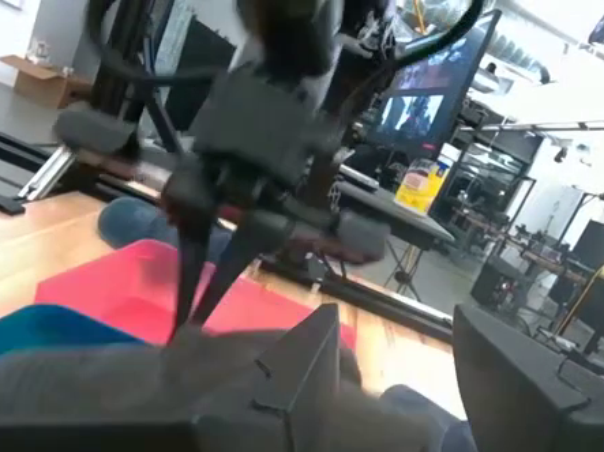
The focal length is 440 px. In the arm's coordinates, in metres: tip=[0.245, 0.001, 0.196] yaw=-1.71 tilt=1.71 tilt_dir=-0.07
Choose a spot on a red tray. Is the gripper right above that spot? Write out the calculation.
Red tray: at (119, 287)
Spot straight below the gripper: below the picture
Gap right in the picture ≈ -0.191 m
Gap up in the picture ≈ 0.329 m
Picture right, in the arm's axes = (cos(yaw), sin(yaw)) = (cos(-1.71), sin(-1.71)) = (-0.139, -0.990)
Picture up, in the arm's axes = (-sin(yaw), cos(yaw)) = (0.990, -0.139)
Move = gap right * picture right + gap up * picture up = -0.191 * (-0.139, -0.990) + 0.329 * (0.990, -0.139) = (0.352, 0.143) m
Goal = tip + move = (0.245, 0.001) + (0.352, 0.143) = (0.597, 0.144) m
Distance to move = sqrt(0.352^2 + 0.143^2) = 0.380 m
Lined up (within 0.02 m)? 0.380 >= 0.02, so no
